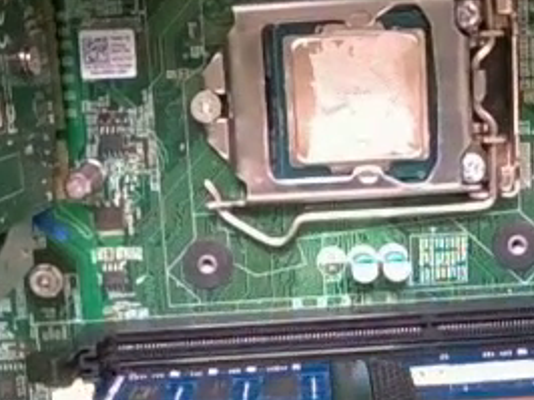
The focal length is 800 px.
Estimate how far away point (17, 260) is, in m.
0.160
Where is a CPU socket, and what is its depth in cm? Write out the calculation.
Location: (338, 97)
Opposite edges: (202, 125), (516, 98)
Size in the image = √((516 - 202)² + (125 - 98)²) = 315 px
Actual size ≈ 7.4 cm
Distance = focal length × actual size / size in the image = 800 × 7.4 / 315 = 18.8 cm
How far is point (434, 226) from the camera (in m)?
0.191
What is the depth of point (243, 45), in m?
0.181
